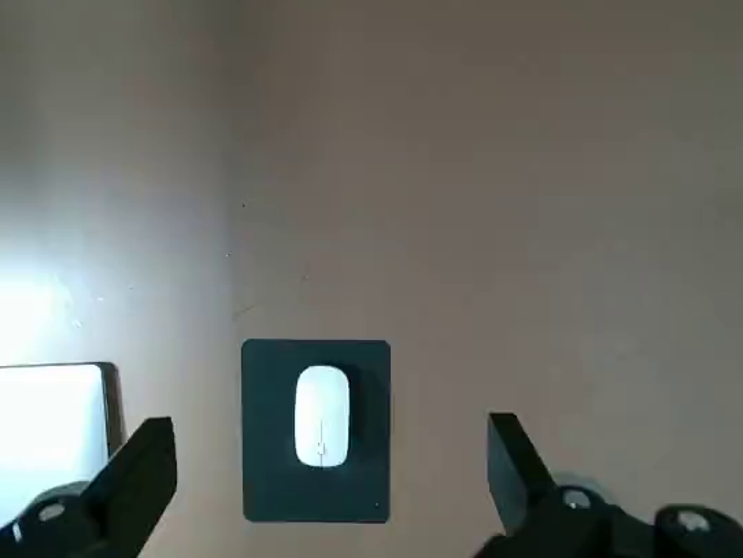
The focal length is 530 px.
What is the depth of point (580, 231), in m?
0.569
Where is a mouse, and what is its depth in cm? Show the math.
Position in the image: (320, 414)
Edge pixels: (321, 365), (321, 466)
Apparent size = 466 - 365 = 101 px
True size: about 11.1 cm
Depth = focal length * true size / apparent size = 530 * 11.1 / 101 = 58.2 cm
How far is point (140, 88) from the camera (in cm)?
57.1
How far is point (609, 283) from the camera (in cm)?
57.1
